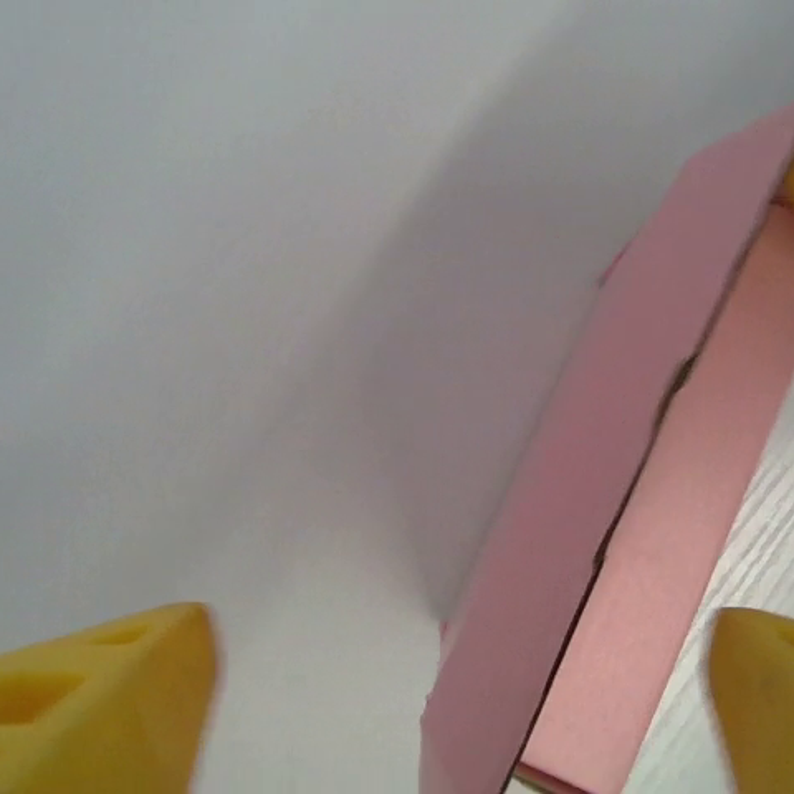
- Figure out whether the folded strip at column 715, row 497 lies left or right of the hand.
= right
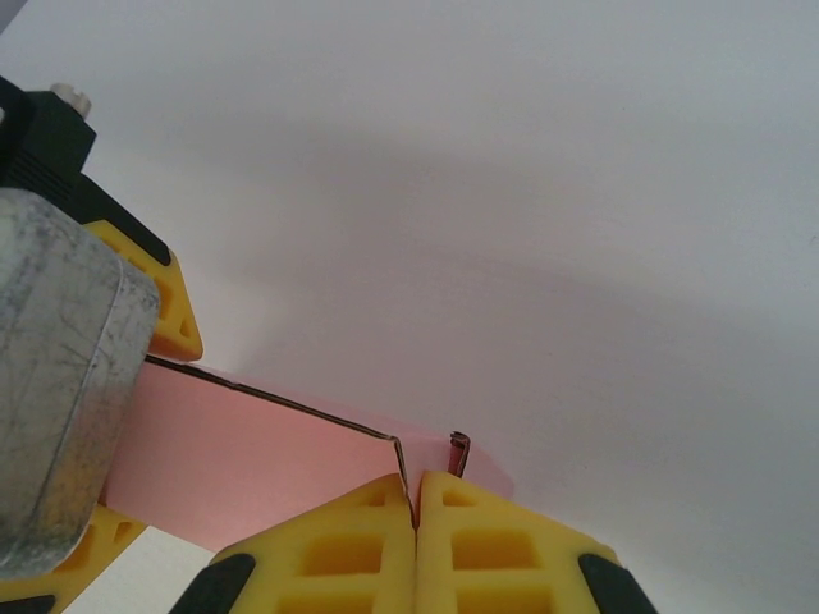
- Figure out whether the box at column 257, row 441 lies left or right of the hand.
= left
